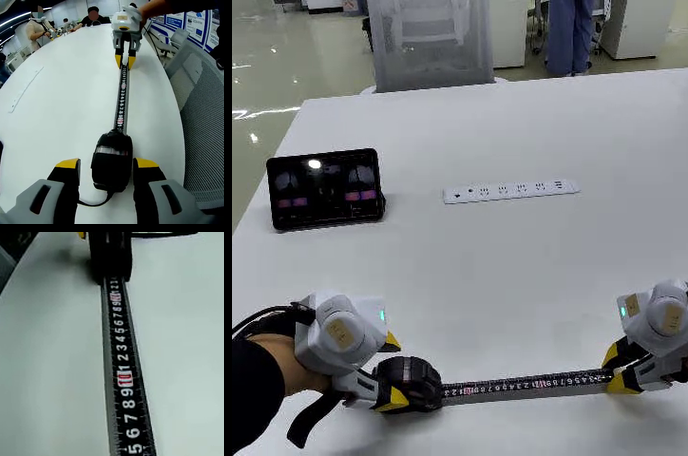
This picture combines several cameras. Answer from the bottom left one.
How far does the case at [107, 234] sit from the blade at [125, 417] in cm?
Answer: 20.0 cm.
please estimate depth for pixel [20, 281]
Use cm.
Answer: 29.2 cm.
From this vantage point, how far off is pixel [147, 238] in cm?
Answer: 33.3 cm.
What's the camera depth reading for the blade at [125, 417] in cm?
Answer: 13.9 cm.
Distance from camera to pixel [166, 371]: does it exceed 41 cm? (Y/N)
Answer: N.
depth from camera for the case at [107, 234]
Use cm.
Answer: 24.5 cm.
